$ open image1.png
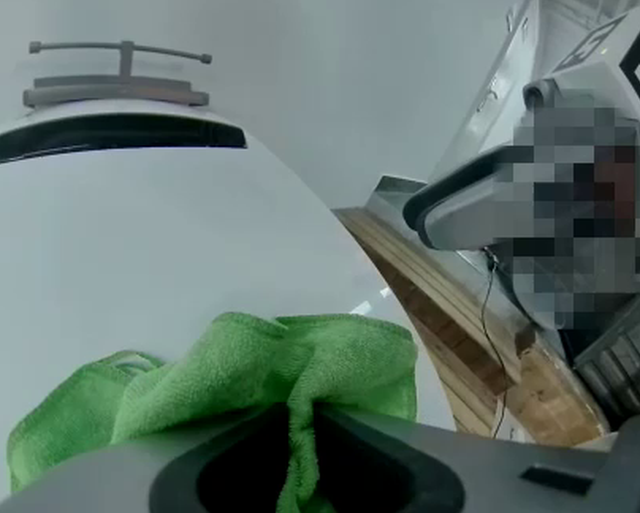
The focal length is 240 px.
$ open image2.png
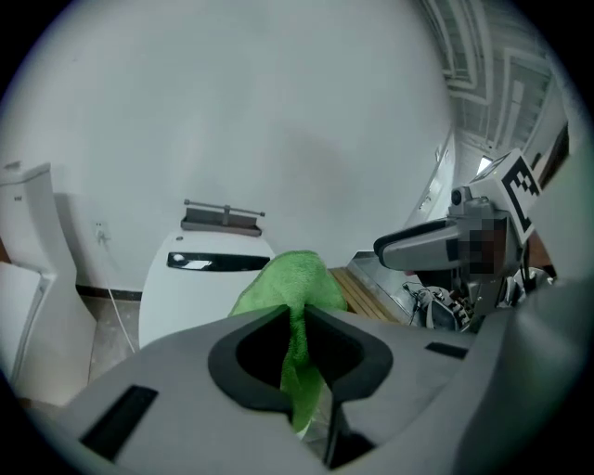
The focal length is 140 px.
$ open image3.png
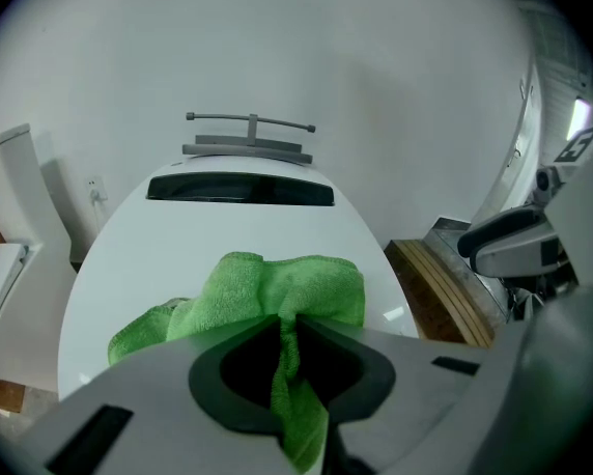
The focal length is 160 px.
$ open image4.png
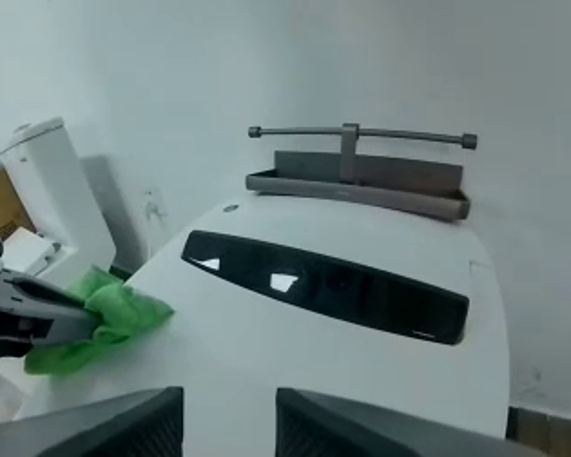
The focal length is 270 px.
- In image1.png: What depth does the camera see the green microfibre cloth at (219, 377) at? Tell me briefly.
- Close to 0.083 metres.
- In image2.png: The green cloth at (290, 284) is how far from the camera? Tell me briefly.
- Estimated at 0.115 metres.
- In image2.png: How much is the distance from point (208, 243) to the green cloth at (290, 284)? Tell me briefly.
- Somewhere around 0.388 metres.
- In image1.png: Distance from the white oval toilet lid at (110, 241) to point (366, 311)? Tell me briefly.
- Roughly 0.213 metres.
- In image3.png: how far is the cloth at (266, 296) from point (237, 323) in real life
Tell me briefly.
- Around 0.029 metres, point to point.
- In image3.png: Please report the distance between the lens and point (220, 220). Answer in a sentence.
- It's about 0.180 metres away.
